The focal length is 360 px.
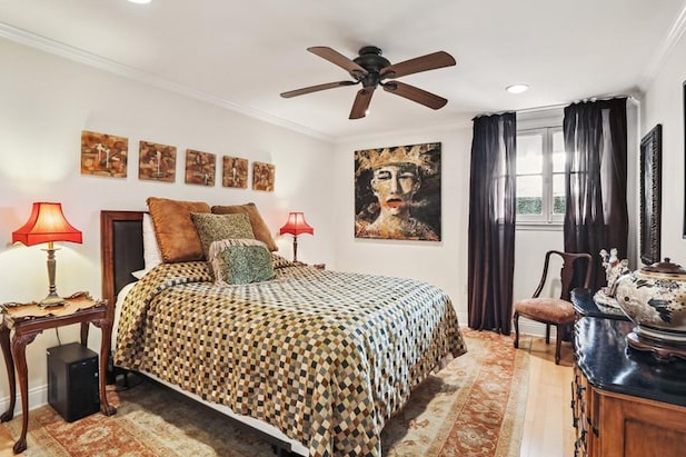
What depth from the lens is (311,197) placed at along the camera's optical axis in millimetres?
5062

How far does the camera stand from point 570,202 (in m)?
3.66

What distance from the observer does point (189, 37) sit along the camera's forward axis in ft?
8.02

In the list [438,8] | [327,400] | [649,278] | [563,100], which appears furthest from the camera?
[563,100]

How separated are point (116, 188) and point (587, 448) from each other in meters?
3.37

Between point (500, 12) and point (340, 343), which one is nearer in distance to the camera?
point (340, 343)

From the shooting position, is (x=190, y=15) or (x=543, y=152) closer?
(x=190, y=15)

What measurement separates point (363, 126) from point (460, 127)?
3.98 ft

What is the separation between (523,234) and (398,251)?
1.57m

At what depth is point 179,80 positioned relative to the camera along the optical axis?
3.23m

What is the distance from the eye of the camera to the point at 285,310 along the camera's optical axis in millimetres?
2000

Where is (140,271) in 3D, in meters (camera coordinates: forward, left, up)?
(2.93, 1.62, -0.35)

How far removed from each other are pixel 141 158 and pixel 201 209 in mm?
639

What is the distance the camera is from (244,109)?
3980 mm

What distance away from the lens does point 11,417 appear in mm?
2355

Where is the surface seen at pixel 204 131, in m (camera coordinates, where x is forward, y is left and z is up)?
(3.64, 1.38, 0.96)

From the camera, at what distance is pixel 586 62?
2.73 m

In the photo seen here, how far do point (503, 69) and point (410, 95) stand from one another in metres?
0.87

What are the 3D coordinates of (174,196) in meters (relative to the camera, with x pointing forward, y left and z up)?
(3.41, 1.57, 0.30)

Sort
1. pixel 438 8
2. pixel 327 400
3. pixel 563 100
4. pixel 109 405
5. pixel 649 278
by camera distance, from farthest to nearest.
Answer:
pixel 563 100, pixel 109 405, pixel 438 8, pixel 327 400, pixel 649 278

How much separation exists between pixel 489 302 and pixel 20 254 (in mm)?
4246

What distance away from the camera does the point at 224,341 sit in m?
1.97

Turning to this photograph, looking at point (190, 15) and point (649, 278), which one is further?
point (190, 15)
